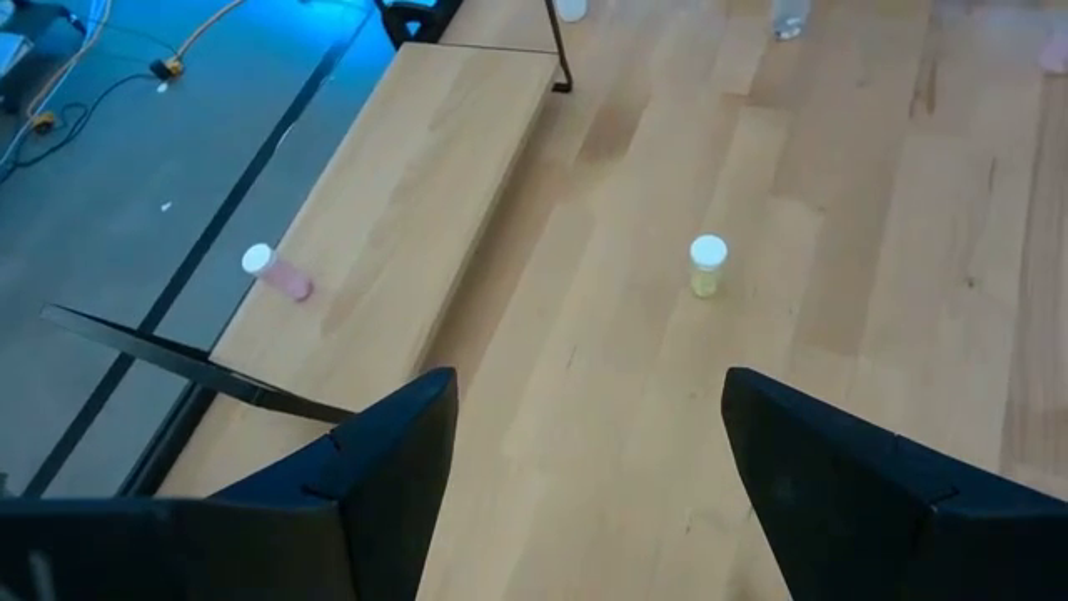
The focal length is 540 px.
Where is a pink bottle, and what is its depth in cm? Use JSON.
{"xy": [277, 274], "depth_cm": 45.7}
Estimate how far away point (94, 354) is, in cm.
178.4
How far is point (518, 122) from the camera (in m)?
0.527
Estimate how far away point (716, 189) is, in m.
0.500
